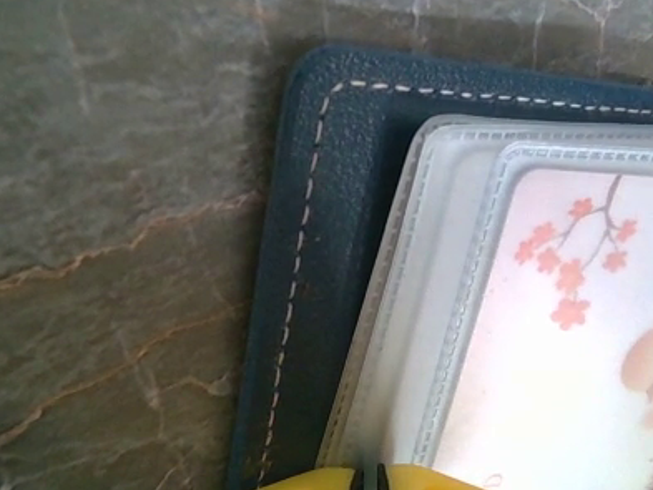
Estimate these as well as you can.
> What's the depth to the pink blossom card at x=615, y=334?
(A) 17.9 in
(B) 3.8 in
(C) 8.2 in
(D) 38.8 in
B
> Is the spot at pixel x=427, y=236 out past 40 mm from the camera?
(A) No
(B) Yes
B
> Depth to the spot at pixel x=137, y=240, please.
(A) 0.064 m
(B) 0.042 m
A
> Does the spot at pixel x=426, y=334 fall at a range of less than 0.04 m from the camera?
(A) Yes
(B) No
B
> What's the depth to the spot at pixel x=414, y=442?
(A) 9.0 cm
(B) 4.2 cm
A
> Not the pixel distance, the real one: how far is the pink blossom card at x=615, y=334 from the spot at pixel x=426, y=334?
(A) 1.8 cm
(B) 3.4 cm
B
